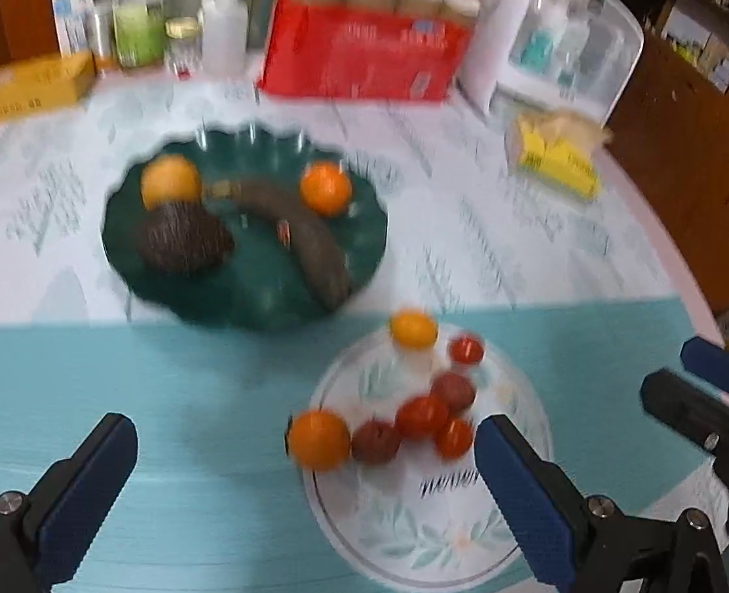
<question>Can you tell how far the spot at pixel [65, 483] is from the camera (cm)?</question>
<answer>6 centimeters</answer>
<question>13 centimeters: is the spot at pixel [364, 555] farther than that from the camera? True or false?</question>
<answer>true</answer>
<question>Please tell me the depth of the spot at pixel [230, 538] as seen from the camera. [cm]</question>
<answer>20 centimeters</answer>
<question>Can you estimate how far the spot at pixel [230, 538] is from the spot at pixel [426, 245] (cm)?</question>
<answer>29 centimeters</answer>
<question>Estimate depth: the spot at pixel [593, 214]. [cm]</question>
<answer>52 centimeters</answer>
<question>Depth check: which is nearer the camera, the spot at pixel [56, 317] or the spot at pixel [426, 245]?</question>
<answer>the spot at pixel [56, 317]</answer>
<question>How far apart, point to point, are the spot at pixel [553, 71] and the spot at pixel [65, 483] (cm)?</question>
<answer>69 centimeters</answer>
